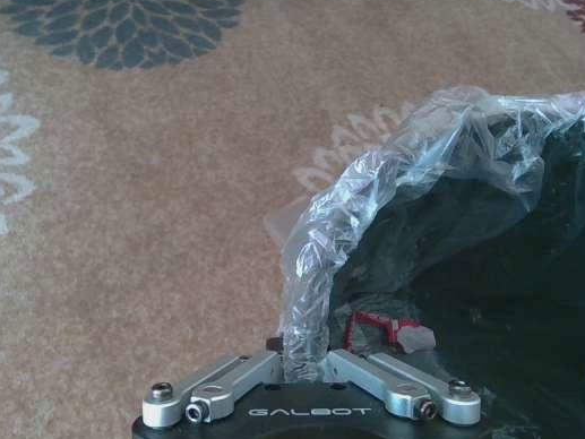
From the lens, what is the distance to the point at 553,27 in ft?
2.870

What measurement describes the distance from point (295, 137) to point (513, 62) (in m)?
0.443

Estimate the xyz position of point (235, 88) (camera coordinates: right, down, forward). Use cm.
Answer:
(-8.1, -18.6, 64.4)

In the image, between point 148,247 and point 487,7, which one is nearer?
point 148,247

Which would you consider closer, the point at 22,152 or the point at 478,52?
the point at 22,152

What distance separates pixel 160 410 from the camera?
12.4 centimetres

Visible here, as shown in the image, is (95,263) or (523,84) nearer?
(95,263)

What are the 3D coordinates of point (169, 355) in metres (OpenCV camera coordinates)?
(-0.124, 0.137, 0.436)

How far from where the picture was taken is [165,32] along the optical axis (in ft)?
2.229

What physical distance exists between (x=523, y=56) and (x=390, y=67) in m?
0.265

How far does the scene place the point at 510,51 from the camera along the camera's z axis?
810mm

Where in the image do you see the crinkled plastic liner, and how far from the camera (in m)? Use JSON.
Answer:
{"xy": [407, 153], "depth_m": 0.157}

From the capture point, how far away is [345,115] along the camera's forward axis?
0.655m

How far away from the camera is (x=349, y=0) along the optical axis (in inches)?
31.64

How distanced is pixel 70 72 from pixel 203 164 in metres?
0.235

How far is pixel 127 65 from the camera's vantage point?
0.631 meters

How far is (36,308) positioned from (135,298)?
9.7 centimetres

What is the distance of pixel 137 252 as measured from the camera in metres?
0.487
